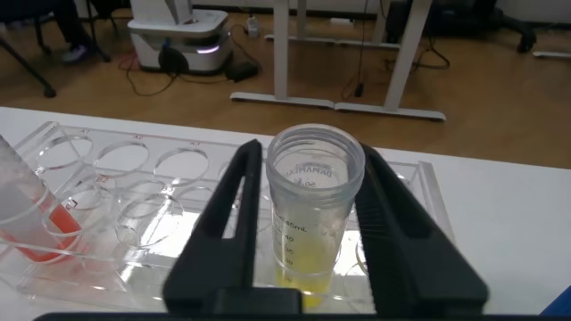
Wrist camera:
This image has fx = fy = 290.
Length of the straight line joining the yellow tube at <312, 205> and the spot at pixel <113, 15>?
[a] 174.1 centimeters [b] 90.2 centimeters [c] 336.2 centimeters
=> [c] 336.2 centimeters
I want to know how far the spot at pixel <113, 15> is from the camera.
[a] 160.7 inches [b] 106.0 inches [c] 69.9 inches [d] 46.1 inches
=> [b] 106.0 inches
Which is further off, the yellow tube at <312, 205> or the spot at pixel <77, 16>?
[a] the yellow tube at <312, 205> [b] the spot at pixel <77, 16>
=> [b] the spot at pixel <77, 16>
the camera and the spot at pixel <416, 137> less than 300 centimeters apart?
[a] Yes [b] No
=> [a] Yes
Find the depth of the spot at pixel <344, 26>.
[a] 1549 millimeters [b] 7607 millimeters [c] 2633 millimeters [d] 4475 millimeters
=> [c] 2633 millimeters
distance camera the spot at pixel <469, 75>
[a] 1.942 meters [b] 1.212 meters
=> [a] 1.942 meters
